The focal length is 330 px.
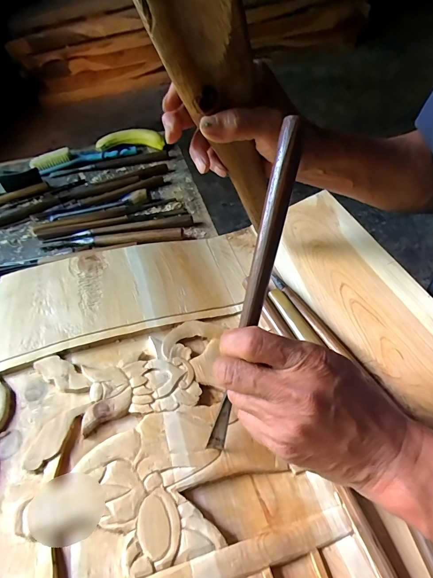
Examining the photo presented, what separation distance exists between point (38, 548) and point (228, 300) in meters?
0.280

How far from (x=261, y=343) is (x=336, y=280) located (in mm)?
228

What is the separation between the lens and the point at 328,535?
0.819ft

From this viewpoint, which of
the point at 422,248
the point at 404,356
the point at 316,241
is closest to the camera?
the point at 404,356

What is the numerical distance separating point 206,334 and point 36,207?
18.47 inches

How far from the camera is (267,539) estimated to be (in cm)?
24.2

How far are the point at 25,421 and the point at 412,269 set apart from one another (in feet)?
3.863

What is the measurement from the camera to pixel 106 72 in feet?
7.869

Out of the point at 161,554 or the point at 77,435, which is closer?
the point at 161,554

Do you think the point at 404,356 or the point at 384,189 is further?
the point at 384,189

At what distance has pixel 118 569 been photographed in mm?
224

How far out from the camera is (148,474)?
26.0cm

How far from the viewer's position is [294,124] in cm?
22.3

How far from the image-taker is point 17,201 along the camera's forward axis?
2.142 ft

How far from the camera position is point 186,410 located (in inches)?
11.80

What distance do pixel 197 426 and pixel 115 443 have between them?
6.9 cm

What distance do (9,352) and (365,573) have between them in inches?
14.14

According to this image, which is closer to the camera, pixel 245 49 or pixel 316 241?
pixel 245 49

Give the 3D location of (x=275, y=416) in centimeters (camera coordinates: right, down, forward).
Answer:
(3.9, 8.4, 21.9)

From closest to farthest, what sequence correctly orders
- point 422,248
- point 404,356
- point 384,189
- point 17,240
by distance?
point 404,356
point 384,189
point 17,240
point 422,248

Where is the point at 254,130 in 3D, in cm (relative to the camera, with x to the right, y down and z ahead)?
(3.1, -12.8, 26.7)

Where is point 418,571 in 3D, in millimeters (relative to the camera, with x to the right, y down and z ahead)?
(143, 200, 236)

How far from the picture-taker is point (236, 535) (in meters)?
0.245
